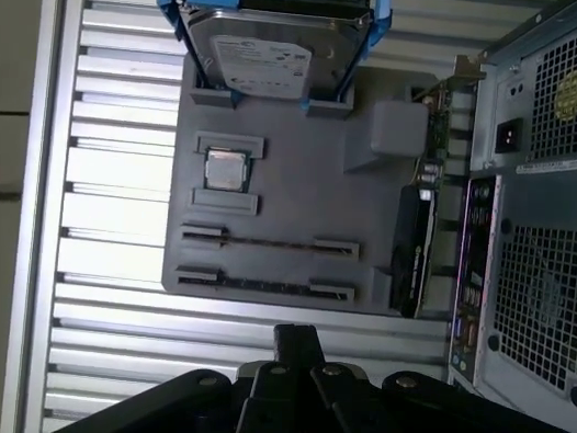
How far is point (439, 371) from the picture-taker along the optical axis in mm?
382

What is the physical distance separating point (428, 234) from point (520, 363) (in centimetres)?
9.7

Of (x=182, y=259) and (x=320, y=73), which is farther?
(x=182, y=259)

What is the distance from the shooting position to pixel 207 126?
358mm

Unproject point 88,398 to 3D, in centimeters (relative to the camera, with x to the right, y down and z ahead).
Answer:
(-17.5, 15.9, 37.0)

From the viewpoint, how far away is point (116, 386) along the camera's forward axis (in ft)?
1.216

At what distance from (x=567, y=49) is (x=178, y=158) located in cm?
28.7

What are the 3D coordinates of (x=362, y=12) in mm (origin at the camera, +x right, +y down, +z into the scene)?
(37, -101, 214)

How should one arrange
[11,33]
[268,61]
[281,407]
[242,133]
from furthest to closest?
[11,33]
[242,133]
[268,61]
[281,407]

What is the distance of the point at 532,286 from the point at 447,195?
12.3 centimetres

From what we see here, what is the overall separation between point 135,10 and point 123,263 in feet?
0.717

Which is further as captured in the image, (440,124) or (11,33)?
(11,33)

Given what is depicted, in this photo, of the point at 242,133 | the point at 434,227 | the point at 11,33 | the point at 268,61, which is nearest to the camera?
the point at 268,61

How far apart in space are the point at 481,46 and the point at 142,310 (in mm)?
369

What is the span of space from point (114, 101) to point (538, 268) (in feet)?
1.114

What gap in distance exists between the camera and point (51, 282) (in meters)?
0.364

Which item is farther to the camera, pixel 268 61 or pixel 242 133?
pixel 242 133

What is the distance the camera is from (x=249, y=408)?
0.298ft

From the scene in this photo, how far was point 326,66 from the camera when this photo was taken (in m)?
0.273

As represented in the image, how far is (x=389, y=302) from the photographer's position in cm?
33.3

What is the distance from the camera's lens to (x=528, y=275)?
0.279m

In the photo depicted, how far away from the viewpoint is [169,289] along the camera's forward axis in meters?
0.362

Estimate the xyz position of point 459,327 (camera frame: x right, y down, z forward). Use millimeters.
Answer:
(137, 89, 358)
